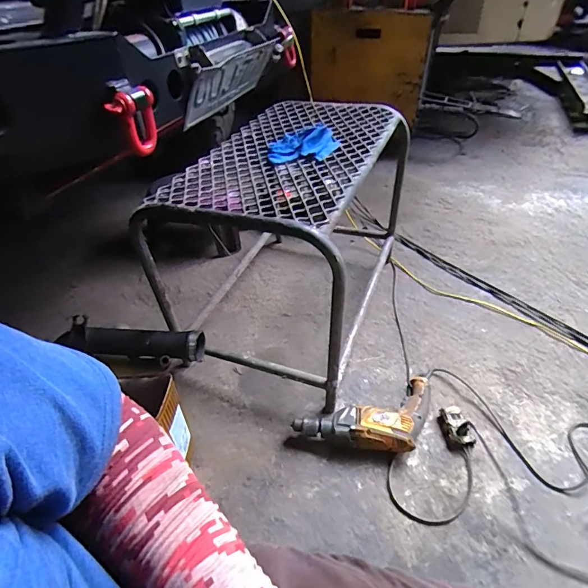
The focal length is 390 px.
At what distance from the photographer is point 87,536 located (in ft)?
0.91

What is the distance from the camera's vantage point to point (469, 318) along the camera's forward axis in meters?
1.17

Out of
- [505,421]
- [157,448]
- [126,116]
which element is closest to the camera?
[157,448]

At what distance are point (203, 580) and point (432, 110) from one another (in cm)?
219.0

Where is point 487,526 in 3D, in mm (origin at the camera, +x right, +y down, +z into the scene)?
(376, 450, 757)

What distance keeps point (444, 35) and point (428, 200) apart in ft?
3.50

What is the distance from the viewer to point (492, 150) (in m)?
2.13

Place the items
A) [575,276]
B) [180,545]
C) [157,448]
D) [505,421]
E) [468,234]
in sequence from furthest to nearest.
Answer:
[468,234], [575,276], [505,421], [157,448], [180,545]

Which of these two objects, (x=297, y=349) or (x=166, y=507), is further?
(x=297, y=349)

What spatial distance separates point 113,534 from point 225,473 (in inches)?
24.59

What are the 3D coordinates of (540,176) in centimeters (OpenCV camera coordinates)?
(118.8, -56.8, 188.4)

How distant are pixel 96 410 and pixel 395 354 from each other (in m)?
0.93

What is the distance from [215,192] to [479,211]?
130.4 centimetres

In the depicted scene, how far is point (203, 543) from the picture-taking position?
0.26 m

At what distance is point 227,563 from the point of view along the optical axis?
257mm

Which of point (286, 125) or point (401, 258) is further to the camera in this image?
point (401, 258)

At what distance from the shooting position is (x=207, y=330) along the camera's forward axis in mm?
1189

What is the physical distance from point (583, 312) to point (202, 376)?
1140 millimetres

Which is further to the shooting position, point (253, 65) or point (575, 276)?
point (575, 276)

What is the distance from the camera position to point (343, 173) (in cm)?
80.2

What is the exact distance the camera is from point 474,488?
0.81 metres

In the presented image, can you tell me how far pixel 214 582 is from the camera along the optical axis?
0.804ft

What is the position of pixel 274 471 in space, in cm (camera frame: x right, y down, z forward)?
(-4.3, 38.5, 84.9)
